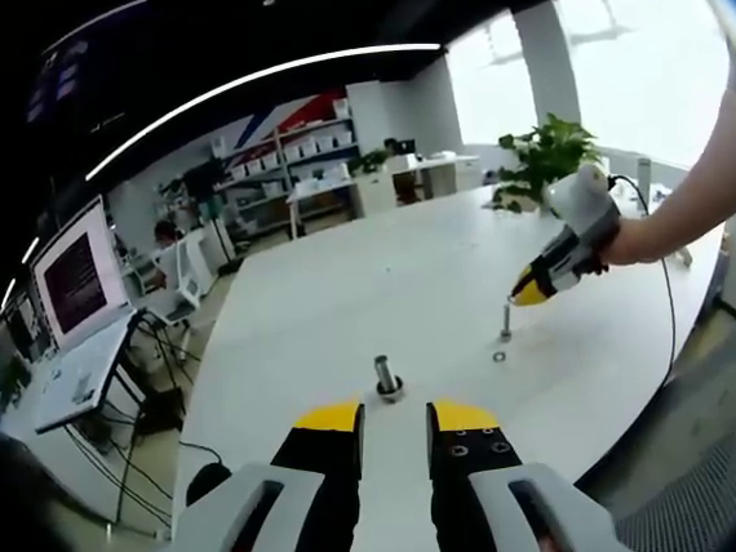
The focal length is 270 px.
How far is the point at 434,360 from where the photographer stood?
1.238 feet

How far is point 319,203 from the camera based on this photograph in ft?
16.378

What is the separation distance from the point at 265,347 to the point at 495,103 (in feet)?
12.359

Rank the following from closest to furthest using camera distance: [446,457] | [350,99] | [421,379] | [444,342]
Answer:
[446,457] → [421,379] → [444,342] → [350,99]

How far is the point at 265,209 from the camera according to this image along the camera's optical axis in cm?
522.1

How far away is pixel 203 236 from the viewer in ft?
11.382

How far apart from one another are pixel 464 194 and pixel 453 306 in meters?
0.939

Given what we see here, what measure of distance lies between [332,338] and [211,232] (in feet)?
12.641

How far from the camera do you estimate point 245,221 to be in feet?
16.955

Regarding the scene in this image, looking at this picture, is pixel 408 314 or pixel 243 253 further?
pixel 243 253

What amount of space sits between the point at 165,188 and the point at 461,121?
5776 millimetres

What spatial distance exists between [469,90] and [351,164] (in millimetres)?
2103

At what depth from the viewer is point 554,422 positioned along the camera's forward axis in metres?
0.225

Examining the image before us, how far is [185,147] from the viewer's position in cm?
449.2

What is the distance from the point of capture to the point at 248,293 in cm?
78.0

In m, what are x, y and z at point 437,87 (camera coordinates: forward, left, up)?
(3.945, -1.153, 3.408)

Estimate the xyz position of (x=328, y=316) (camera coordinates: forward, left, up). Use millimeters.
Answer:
(556, 81, -83)

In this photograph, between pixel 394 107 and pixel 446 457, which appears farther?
pixel 394 107

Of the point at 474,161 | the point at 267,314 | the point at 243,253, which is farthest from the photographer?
the point at 243,253

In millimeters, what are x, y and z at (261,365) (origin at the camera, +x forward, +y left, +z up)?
(461, 199, -163)

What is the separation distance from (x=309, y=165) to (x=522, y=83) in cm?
415.7

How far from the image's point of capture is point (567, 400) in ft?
0.791

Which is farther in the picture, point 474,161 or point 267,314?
point 474,161
